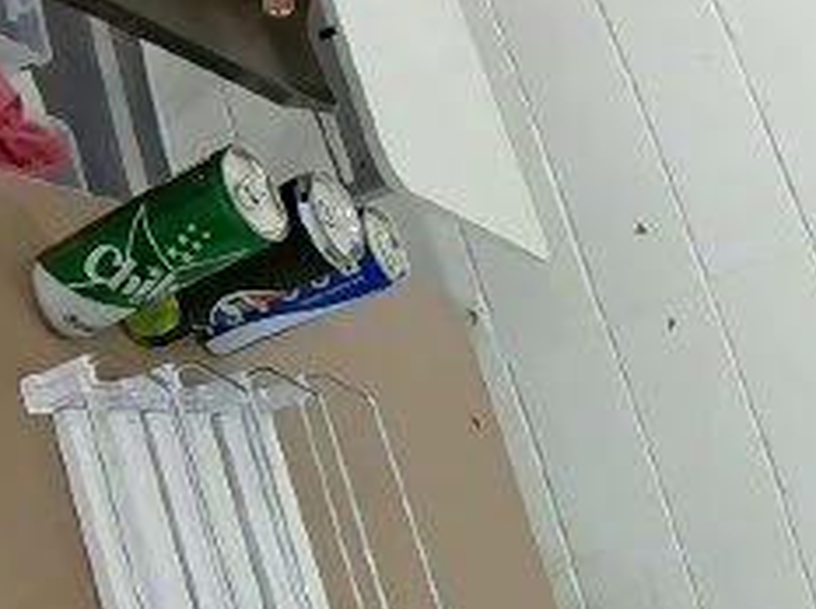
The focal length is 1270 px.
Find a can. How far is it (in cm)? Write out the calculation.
Position in the image: (218, 211)
Edge pixels: (131, 200), (179, 289)
Span in the image = √((179 - 131)² + (289 - 200)²) = 101 px
Real span ≈ 4.9 cm
Depth = focal length · real span / span in the image = 1270 · 4.9 / 101 = 61.6 cm
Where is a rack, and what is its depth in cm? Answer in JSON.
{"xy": [218, 491], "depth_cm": 71.4}
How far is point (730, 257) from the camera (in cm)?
209.7
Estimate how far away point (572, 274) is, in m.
2.193
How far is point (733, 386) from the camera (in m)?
2.081
